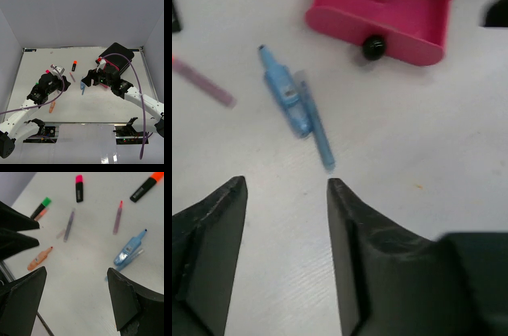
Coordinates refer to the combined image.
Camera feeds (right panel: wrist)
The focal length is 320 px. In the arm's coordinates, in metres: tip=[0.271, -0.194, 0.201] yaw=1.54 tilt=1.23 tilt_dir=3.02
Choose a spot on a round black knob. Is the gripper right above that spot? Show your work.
Round black knob: pixel (373, 47)
Going straight down, the gripper lands at: (250, 223)
Offset right in the image ≈ 0.128 m
Offset up in the image ≈ 0.201 m
Image right, in the arm's axes = (cos(yaw), sin(yaw)) = (cos(1.54), sin(1.54)) = (0.031, 1.000)
Image up, in the arm's axes = (-sin(yaw), cos(yaw)) = (-1.000, 0.031)
Move = offset right × image right + offset up × image up = 0.128 × (0.031, 1.000) + 0.201 × (-1.000, 0.031) = (-0.197, 0.134) m
New position = tip + move = (0.271, -0.194) + (-0.197, 0.134) = (0.074, -0.060) m
Length of the move = √((-0.197)² + 0.134²) = 0.238 m
Lined up (within 0.02 m)? 0.238 ≥ 0.02, so no
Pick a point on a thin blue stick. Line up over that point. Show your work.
Thin blue stick: pixel (316, 128)
Going straight down, the gripper lands at: (250, 223)
Offset right in the image ≈ 0.067 m
Offset up in the image ≈ 0.105 m
Image right, in the arm's axes = (cos(yaw), sin(yaw)) = (cos(1.54), sin(1.54)) = (0.031, 1.000)
Image up, in the arm's axes = (-sin(yaw), cos(yaw)) = (-1.000, 0.031)
Move = offset right × image right + offset up × image up = 0.067 × (0.031, 1.000) + 0.105 × (-1.000, 0.031) = (-0.103, 0.070) m
New position = tip + move = (0.271, -0.194) + (-0.103, 0.070) = (0.168, -0.124) m
Length of the move = √((-0.103)² + 0.070²) = 0.125 m
Lined up already (within 0.02 m)? 0.125 ≥ 0.02, so no
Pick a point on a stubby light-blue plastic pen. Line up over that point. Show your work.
Stubby light-blue plastic pen: pixel (286, 97)
Going straight down, the gripper lands at: (250, 223)
Offset right in the image ≈ 0.030 m
Offset up in the image ≈ 0.135 m
Image right, in the arm's axes = (cos(yaw), sin(yaw)) = (cos(1.54), sin(1.54)) = (0.031, 1.000)
Image up, in the arm's axes = (-sin(yaw), cos(yaw)) = (-1.000, 0.031)
Move = offset right × image right + offset up × image up = 0.030 × (0.031, 1.000) + 0.135 × (-1.000, 0.031) = (-0.134, 0.034) m
New position = tip + move = (0.271, -0.194) + (-0.134, 0.034) = (0.137, -0.160) m
Length of the move = √((-0.134)² + 0.034²) = 0.138 m
Lined up already (within 0.02 m)? 0.138 ≥ 0.02, so no
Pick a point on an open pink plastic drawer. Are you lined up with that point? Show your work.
Open pink plastic drawer: pixel (404, 13)
Going straight down, the gripper lands at: (250, 223)
Offset right in the image ≈ 0.189 m
Offset up in the image ≈ 0.280 m
Image right, in the arm's axes = (cos(yaw), sin(yaw)) = (cos(1.54), sin(1.54)) = (0.031, 1.000)
Image up, in the arm's axes = (-sin(yaw), cos(yaw)) = (-1.000, 0.031)
Move = offset right × image right + offset up × image up = 0.189 × (0.031, 1.000) + 0.280 × (-1.000, 0.031) = (-0.274, 0.198) m
New position = tip + move = (0.271, -0.194) + (-0.274, 0.198) = (-0.003, 0.004) m
Length of the move = √((-0.274)² + 0.198²) = 0.338 m
Lined up (within 0.02 m)? 0.338 ≥ 0.02, so no
